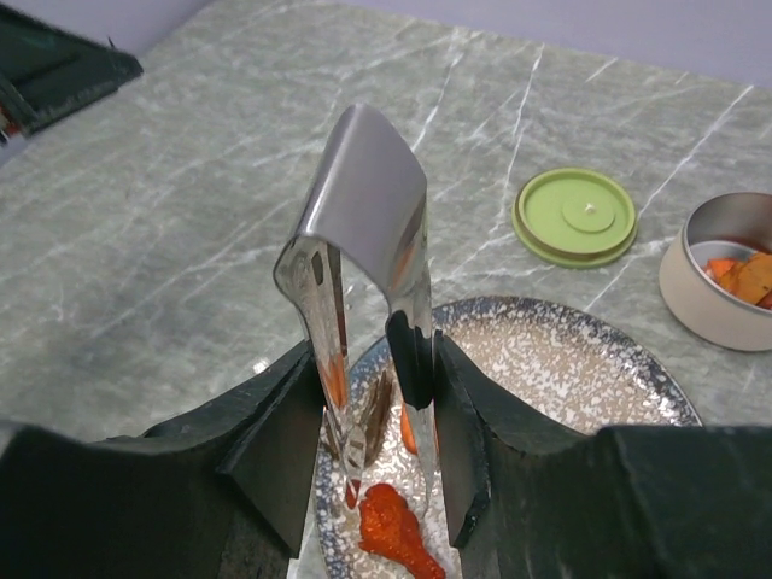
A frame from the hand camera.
> Keeping the gripper fixed, which way in the image must the green lid be moved to line up with it: left or right? Return JSON.
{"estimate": "left"}
> To avoid the plate near (553, 355), does the gripper go right or left? Return JSON.
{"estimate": "left"}
> Direction in the image for moving the green lid to the plate near (553, 355)? Answer up or down. Return JSON.
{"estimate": "down"}
